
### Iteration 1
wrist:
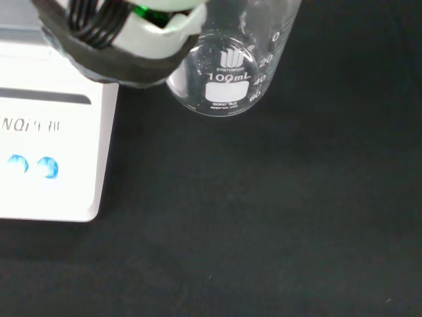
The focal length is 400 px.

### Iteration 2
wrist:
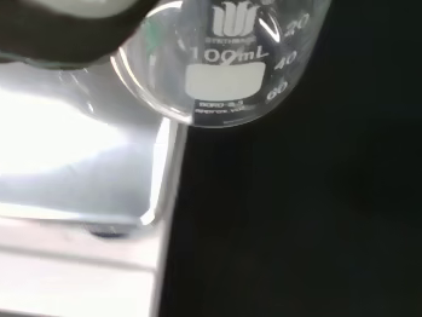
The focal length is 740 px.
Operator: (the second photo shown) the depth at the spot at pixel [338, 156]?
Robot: 12.6 inches.
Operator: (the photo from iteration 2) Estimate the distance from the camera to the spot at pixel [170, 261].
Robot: 11.9 inches.
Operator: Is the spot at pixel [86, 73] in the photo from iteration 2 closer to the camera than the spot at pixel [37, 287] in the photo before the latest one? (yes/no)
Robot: No.
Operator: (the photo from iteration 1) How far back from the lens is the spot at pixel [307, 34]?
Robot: 12.6 inches.
